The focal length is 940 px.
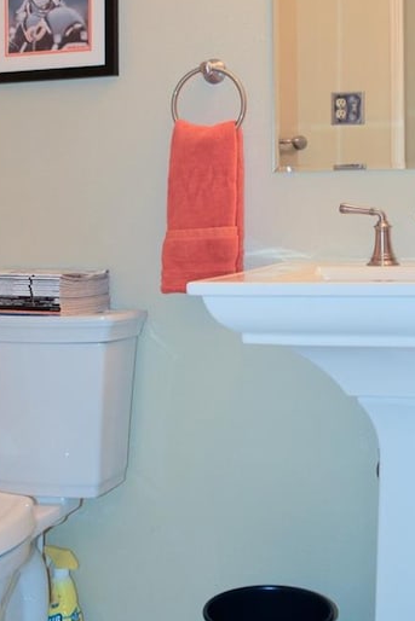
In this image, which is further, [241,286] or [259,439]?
[259,439]

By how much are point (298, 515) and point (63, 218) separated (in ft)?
2.51

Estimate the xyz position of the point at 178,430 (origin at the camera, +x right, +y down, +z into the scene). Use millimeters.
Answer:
(-58, 239, 1904)

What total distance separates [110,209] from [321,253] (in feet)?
1.48

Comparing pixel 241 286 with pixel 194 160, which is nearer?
pixel 241 286

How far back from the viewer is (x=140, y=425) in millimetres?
1928

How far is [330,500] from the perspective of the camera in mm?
1812

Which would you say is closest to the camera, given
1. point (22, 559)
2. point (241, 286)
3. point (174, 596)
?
point (241, 286)

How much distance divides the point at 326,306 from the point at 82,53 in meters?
0.93

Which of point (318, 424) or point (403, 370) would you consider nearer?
point (403, 370)

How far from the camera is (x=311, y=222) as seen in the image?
70.3 inches

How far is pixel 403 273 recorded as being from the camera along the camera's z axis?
1567 millimetres

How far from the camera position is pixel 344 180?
176 cm

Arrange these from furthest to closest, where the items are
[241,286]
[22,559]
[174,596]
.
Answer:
[174,596] → [22,559] → [241,286]

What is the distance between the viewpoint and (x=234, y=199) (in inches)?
67.7

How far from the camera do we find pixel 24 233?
2006 millimetres

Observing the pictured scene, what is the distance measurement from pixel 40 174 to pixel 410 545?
3.47ft

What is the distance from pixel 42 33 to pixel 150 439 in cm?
87

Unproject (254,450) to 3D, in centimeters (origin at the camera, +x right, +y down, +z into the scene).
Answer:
(9, 27, 186)

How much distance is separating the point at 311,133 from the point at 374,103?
0.42 feet

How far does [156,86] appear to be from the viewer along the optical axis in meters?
1.87

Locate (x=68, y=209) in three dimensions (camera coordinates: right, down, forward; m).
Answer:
(-0.29, -0.21, 1.96)

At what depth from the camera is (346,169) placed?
1.75 m
